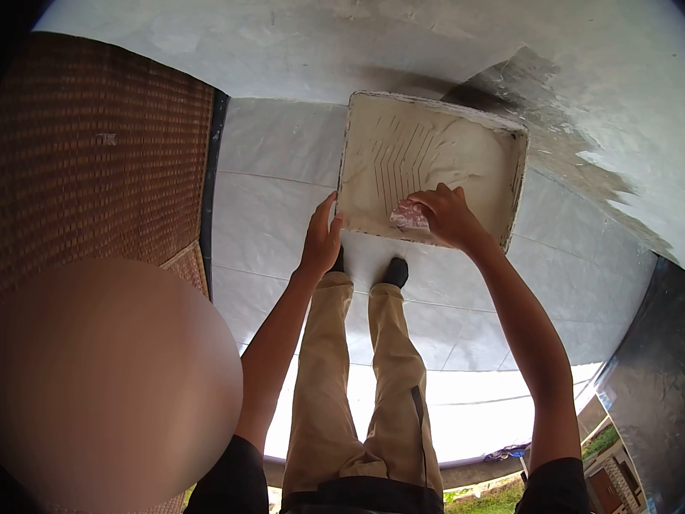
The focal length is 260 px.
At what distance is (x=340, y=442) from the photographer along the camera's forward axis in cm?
47.6

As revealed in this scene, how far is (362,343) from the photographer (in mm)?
1184

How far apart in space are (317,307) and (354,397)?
81.5 centimetres

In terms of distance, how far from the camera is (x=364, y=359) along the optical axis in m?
1.24

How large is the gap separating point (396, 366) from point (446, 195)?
0.51 m

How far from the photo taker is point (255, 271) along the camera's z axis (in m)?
1.08

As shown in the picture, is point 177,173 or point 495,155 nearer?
point 495,155

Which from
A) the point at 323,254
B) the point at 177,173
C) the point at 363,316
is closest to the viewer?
the point at 323,254

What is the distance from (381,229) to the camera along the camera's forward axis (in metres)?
0.51

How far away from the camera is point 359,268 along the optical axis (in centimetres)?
105.3

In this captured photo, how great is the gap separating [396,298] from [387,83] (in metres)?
0.75

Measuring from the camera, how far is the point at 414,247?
102.4cm

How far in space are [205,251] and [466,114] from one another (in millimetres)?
1112

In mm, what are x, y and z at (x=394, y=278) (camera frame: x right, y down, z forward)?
(212, 89, 1057)

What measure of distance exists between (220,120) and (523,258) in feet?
4.81

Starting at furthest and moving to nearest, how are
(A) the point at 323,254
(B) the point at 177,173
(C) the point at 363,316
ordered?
1. (C) the point at 363,316
2. (B) the point at 177,173
3. (A) the point at 323,254

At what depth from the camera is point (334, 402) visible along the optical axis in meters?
0.57

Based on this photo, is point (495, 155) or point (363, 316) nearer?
point (495, 155)

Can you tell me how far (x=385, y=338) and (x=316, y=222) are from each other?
0.50 meters

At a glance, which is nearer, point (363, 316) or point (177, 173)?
point (177, 173)

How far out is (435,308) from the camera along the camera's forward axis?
111.6 cm

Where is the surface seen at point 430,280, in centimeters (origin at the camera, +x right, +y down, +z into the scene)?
(37.4, 10.0, 106.9)

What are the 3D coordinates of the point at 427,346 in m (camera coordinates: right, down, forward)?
(0.407, 0.435, 1.177)
